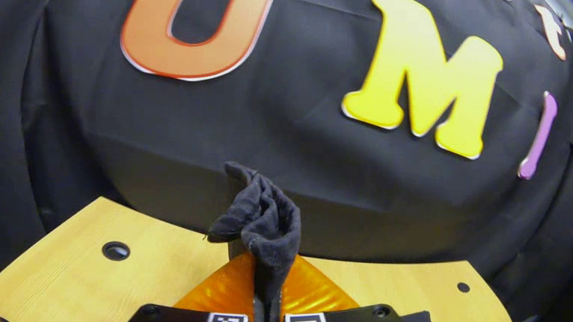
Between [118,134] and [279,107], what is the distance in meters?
0.314

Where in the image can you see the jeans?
(262, 223)

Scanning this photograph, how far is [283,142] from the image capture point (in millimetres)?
404

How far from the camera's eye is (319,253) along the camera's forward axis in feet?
1.715

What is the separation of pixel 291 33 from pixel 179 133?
0.277 meters

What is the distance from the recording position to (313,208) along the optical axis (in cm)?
45.8

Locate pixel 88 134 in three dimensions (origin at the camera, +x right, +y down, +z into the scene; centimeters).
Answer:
(-41.2, -5.8, 37.3)

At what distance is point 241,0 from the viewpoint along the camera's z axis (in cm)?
33.2

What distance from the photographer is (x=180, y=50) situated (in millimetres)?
349

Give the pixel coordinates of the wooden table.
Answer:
(96, 296)

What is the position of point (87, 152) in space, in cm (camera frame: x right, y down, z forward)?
(-43.5, -1.7, 39.4)

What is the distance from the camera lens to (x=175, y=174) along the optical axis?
1.347 ft

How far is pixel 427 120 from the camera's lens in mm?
411

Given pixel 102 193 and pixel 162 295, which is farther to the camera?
pixel 102 193

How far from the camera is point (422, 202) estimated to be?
1.561 feet

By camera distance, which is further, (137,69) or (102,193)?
(102,193)

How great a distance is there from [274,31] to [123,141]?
1.182 ft

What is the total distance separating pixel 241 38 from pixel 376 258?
2.097 ft

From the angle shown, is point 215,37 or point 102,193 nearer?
point 215,37

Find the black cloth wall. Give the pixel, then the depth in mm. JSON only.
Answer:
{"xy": [259, 102], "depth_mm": 383}
